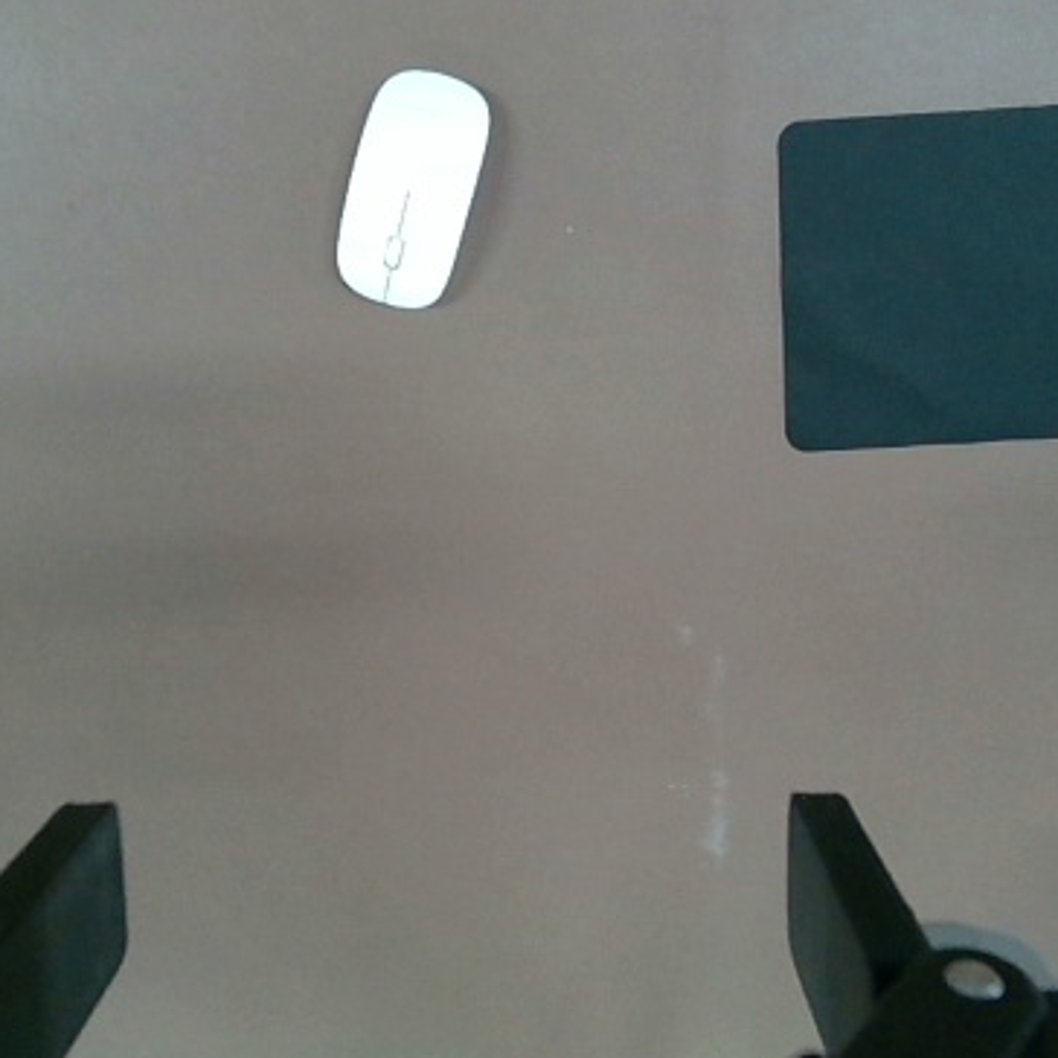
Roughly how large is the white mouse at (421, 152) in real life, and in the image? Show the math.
Real span: about 11.2 cm
Edges: (379, 299), (444, 73)
Apparent span = sqrt((444 - 379)^2 + (299 - 73)^2) = 235 px
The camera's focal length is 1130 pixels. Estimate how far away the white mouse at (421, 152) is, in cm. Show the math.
Depth = focal length * real span / apparent span = 1130 * 11.2 / 235 = 53.9 cm
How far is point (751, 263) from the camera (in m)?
0.553
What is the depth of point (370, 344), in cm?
56.7
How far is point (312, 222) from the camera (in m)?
0.557
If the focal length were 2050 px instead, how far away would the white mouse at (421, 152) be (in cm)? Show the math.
Depth = focal length * real span / apparent span = 2050 * 11.2 / 235 = 97.7 cm
